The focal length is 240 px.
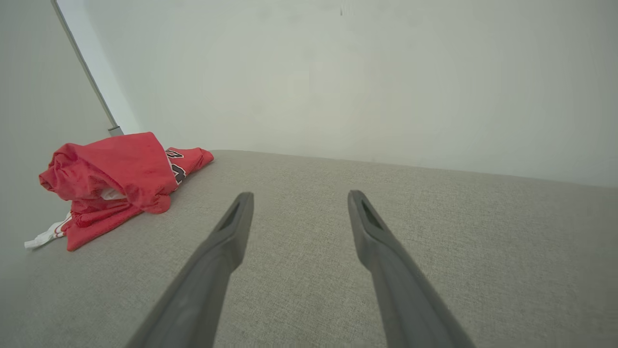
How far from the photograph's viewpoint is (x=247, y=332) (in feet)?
0.603

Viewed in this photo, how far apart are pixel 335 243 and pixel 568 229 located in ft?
0.752

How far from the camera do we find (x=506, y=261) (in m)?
0.199

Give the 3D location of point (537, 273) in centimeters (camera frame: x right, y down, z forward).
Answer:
(18.7, 8.3, 18.5)

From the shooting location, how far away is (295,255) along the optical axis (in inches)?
9.35

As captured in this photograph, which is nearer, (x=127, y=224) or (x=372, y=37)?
(x=127, y=224)

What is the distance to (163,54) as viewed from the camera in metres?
0.731

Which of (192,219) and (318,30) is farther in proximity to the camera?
(318,30)

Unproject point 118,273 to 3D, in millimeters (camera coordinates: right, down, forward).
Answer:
(-217, 115, 262)

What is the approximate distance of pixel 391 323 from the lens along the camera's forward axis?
63 mm

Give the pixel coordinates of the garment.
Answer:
[111,179]

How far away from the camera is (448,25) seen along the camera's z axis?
387mm

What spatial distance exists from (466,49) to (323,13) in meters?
0.274

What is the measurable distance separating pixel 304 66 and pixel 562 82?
0.459m

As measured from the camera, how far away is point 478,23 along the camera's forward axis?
368 millimetres

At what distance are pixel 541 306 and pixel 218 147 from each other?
0.826 meters

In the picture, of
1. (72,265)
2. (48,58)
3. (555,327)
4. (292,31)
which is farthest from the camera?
(48,58)

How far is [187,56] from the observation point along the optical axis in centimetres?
69.0
